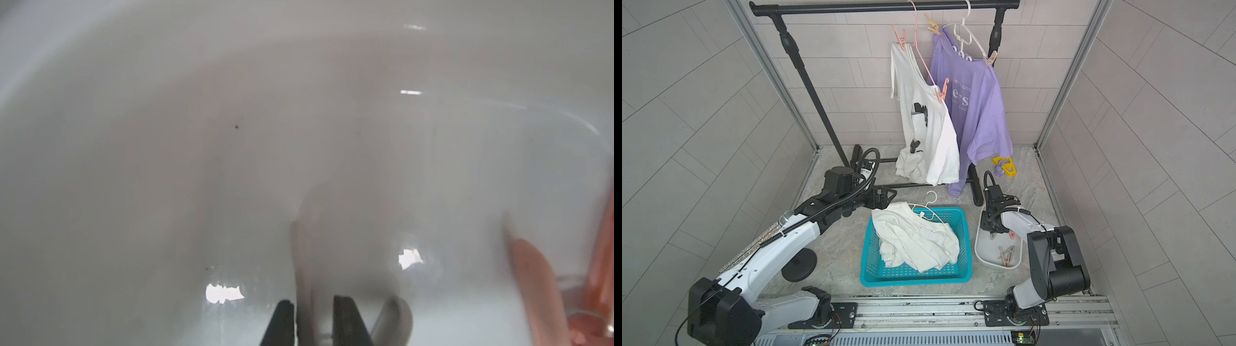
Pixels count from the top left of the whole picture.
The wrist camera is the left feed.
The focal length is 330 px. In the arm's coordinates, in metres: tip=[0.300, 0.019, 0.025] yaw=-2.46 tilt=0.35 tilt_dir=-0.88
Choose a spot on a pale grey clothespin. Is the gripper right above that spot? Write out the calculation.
Pale grey clothespin: at (301, 260)
Where the gripper would land: (315, 294)
Offset right in the picture: about -0.005 m
Offset up in the picture: about 0.010 m
Picture right, in the arm's axes = (cos(yaw), sin(yaw)) = (cos(-2.46), sin(-2.46)) = (-0.777, -0.630)
Picture up, in the arm's axes = (-sin(yaw), cos(yaw)) = (0.630, -0.777)
Move = offset right * picture right + offset up * picture up = -0.005 * (-0.777, -0.630) + 0.010 * (0.630, -0.777) = (0.010, -0.005) m
New position = tip + move = (0.300, 0.019) + (0.010, -0.005) = (0.310, 0.014) m
Length of the move = sqrt(0.010^2 + (-0.005)^2) = 0.011 m
Lined up (within 0.02 m)? 0.011 < 0.02, so yes
